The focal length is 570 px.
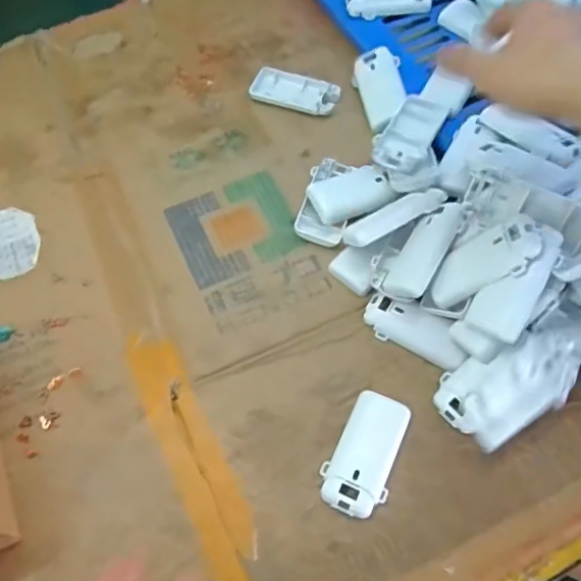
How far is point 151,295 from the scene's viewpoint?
52.3 centimetres

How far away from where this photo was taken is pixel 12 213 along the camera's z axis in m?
0.578

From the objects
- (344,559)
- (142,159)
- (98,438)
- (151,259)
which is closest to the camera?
(344,559)

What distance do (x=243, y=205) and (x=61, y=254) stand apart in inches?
7.16

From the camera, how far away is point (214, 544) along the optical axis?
0.422m

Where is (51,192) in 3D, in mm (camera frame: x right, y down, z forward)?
(-247, -101, 588)

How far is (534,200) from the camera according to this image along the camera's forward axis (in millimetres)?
443

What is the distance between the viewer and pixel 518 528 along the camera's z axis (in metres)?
0.422

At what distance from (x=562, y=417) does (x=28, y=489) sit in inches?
17.05

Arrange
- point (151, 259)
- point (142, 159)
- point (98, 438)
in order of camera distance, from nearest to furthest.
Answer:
point (98, 438) < point (151, 259) < point (142, 159)

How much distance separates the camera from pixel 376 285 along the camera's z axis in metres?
0.496

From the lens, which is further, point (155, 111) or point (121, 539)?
point (155, 111)

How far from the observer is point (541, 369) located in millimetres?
443

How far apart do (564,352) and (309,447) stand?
8.43 inches

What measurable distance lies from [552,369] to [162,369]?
0.316 metres

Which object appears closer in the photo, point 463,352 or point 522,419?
point 522,419

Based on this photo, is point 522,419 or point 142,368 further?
point 142,368

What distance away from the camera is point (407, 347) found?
0.491m

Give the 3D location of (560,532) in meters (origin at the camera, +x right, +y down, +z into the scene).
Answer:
(0.200, 0.179, 0.424)

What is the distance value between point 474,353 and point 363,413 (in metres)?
0.101

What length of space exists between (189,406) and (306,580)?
0.161 meters

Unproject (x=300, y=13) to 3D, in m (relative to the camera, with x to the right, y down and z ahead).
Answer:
(0.012, -0.340, 0.705)

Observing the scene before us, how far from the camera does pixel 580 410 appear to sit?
1.528 feet
